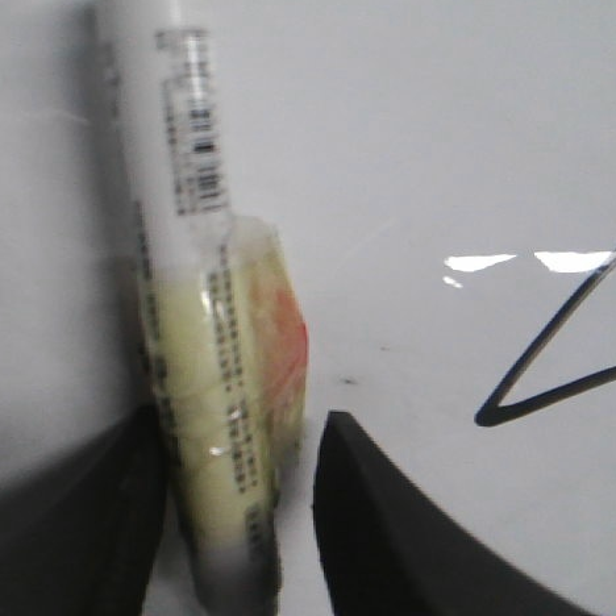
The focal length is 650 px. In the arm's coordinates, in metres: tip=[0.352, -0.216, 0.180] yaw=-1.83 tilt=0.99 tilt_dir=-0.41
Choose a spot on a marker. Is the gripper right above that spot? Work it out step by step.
Marker: pixel (223, 323)
Where the gripper would land: (240, 458)
Offset right in the picture: about -0.011 m
Offset up in the picture: about 0.007 m
Picture right, in the arm's axes = (cos(yaw), sin(yaw)) = (cos(-1.83), sin(-1.83)) = (-0.256, -0.967)
Picture up, in the arm's axes = (-sin(yaw), cos(yaw)) = (0.967, -0.256)
Move = offset right * picture right + offset up * picture up = -0.011 * (-0.256, -0.967) + 0.007 * (0.967, -0.256) = (0.010, 0.009) m
Target = tip + move = (0.352, -0.216) + (0.010, 0.009) = (0.362, -0.207) m
Length of the move = sqrt(0.010^2 + 0.009^2) = 0.013 m
Lined up (within 0.02 m)? 0.013 < 0.02, so yes
